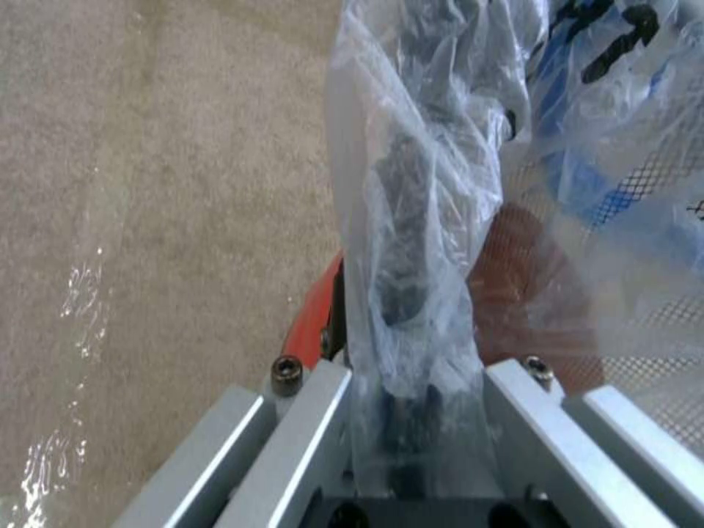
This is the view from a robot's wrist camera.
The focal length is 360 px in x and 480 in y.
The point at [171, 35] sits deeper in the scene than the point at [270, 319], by 10.1 centimetres.
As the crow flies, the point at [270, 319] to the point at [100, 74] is 35.3 centimetres.
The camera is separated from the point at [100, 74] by 49.8 centimetres.
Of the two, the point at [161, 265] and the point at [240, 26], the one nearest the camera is the point at [161, 265].
